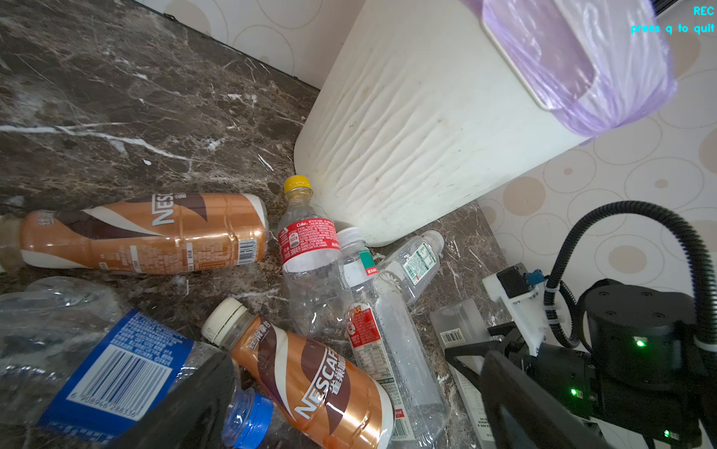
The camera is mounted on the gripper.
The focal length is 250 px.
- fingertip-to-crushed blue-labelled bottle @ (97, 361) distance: 0.134 meters.
